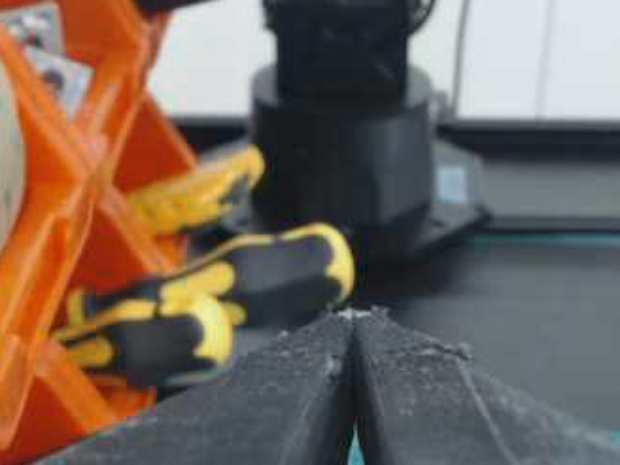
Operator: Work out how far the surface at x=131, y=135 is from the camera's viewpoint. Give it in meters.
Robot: 0.518 m
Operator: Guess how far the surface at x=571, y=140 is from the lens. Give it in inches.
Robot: 37.0 in
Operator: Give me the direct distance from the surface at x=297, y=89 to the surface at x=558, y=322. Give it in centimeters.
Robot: 21.7 cm
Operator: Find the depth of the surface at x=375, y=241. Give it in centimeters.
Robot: 75.9 cm
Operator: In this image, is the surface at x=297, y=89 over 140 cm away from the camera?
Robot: no
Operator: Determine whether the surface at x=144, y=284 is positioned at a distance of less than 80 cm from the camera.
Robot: yes
